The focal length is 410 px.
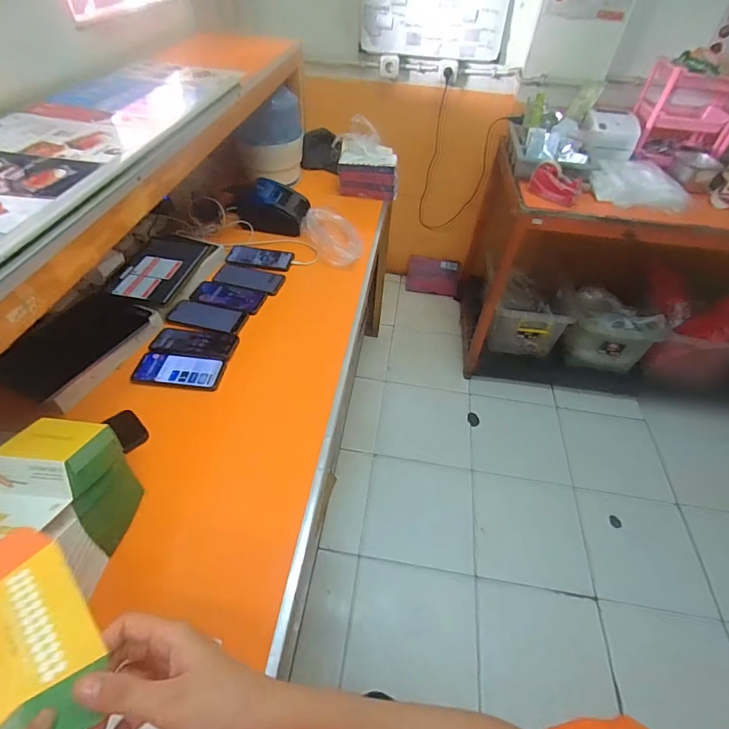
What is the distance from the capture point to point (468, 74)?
168.8 centimetres

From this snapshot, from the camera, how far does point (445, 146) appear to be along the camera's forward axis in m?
1.858

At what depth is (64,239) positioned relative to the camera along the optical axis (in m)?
0.535

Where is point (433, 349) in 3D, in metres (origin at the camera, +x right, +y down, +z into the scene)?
(0.353, -0.076, 2.121)

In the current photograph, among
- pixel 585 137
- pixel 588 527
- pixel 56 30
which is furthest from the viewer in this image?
pixel 588 527

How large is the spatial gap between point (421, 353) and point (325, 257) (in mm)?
1106

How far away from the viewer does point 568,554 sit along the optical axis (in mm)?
1682

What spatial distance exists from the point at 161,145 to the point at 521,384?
5.914 ft

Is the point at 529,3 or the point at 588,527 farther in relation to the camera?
the point at 588,527

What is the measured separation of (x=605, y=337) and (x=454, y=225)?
899 mm

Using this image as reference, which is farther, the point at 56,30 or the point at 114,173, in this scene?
the point at 56,30

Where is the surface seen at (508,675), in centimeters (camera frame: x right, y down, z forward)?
(44.9, 96.9, 129.0)

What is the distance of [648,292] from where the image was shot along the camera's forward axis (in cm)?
191.2

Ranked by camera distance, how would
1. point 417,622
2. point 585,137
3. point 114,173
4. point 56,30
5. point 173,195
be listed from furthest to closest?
point 585,137 → point 417,622 → point 173,195 → point 56,30 → point 114,173

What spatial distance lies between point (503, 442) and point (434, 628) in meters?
0.922

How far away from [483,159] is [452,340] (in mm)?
842

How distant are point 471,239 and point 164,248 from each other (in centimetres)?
163.1

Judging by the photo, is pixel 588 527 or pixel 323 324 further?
pixel 588 527

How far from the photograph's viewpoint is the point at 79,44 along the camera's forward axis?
958 mm

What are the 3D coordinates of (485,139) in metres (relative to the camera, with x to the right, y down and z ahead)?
(0.526, -0.976, 1.796)

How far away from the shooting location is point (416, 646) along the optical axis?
4.288 feet

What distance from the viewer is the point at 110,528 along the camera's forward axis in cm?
59.2

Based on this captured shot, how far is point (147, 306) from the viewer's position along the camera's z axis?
91.6 cm
